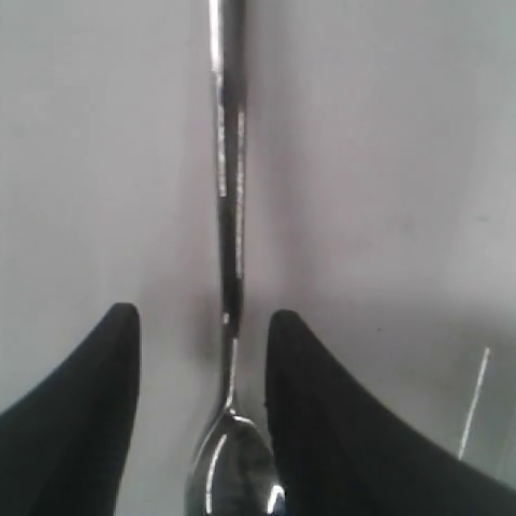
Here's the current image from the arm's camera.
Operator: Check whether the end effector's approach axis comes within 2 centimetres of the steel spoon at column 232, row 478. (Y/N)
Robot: N.
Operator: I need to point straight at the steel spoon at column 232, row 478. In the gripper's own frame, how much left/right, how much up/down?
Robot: It's 6 millimetres to the right and 52 millimetres down in the gripper's frame.
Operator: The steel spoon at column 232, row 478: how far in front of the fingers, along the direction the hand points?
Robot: Something like 25 millimetres.
